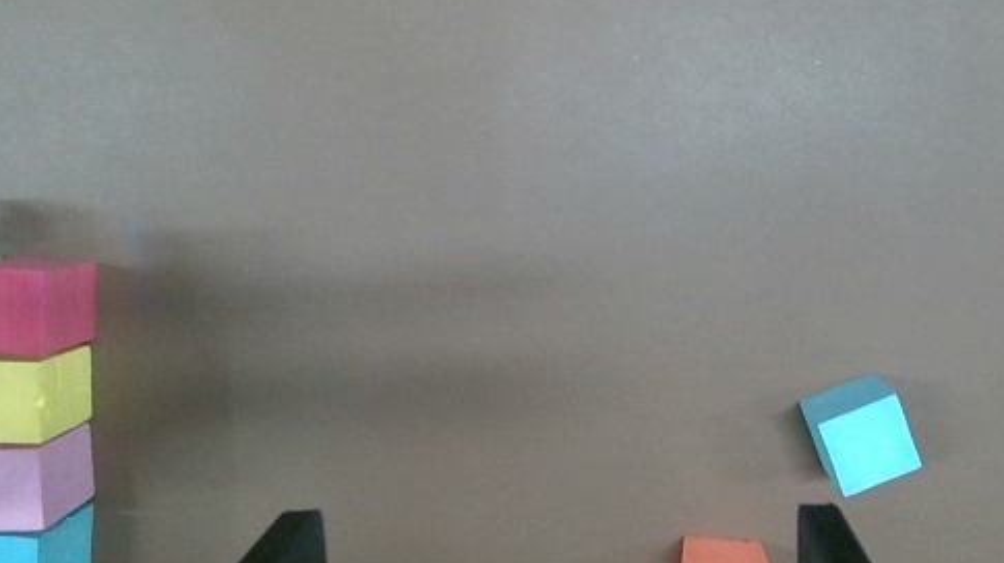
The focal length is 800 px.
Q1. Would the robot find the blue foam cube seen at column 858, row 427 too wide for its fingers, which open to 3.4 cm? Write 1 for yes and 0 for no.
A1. 1

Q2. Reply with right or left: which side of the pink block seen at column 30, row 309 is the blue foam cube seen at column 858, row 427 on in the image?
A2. right

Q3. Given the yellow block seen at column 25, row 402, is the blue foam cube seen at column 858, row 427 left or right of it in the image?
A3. right

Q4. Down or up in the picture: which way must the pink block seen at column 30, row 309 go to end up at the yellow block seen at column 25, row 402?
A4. down

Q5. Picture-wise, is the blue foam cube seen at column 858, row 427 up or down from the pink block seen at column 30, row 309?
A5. down

